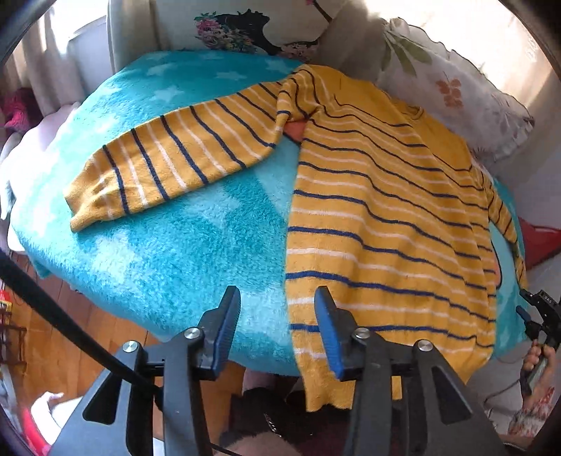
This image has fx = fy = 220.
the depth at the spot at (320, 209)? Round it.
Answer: The spot at (320, 209) sits about 21 cm away.
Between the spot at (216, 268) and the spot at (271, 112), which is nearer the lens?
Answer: The spot at (216, 268) is nearer the lens.
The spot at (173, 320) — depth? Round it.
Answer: I'd say 16 cm.
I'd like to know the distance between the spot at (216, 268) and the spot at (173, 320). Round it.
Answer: 6 cm
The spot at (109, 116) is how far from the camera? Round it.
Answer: The depth is 23 cm.
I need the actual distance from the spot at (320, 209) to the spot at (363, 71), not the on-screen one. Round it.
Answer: Roughly 44 cm in a straight line.
